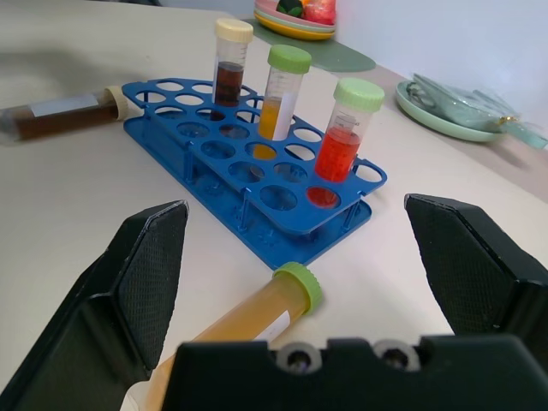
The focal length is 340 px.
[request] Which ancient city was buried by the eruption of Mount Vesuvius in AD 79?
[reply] Pompeii was buried by that eruption.
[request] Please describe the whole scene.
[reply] Two black gripper fingers reach in from the bottom of the view over a light-coloured table. A blue rack in the middle holds three capped tubes, and two more tubes lie on the table. In the background there are stacked colourful dishes on a green mat and a pale green plate with more items on it.
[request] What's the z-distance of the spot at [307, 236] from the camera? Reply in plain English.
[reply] Looking through the camera, the spot at [307, 236] is about 27.5 cm away.
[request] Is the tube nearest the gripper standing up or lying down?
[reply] It is lying on its side on the table.
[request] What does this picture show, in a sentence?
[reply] A robot gripper is held over a pale table with a blue tube rack and several capped plastic tubes of coloured contents.
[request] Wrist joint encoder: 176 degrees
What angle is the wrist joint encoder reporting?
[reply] 176 degrees
